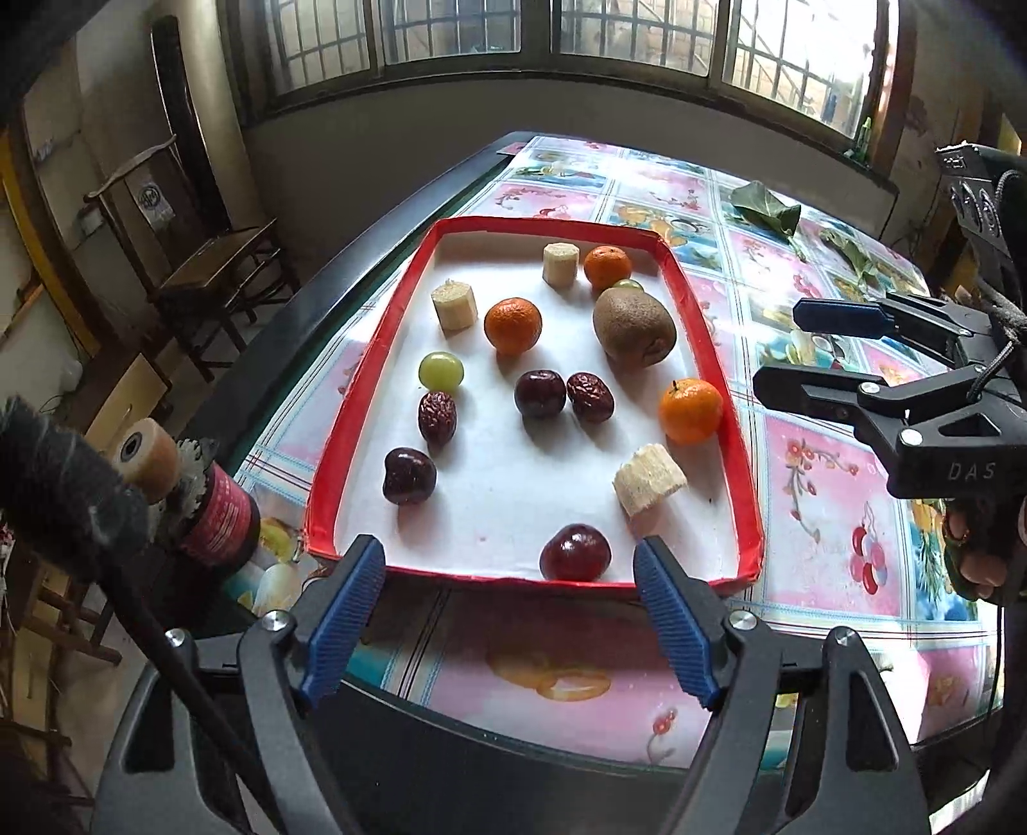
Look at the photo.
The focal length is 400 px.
If the green grape @ [440, 372] and the kiwi swapped places, on which side of the kiwi would the green grape @ [440, 372] then be in the image, left or right?
right
A slot cut to match the width of the red-rimmed tray @ [515, 480] is used for the dark plum-like fruit @ [579, 555]. Is the slot too narrow or too wide for it?
too wide
Set down on a tray, which would leave more free space on it, the red-rimmed tray @ [515, 480] or the dark plum-like fruit @ [579, 555]?
the dark plum-like fruit
In the horizontal range covered by the green grape @ [440, 372] and the kiwi, is the kiwi at the left or right end?
right
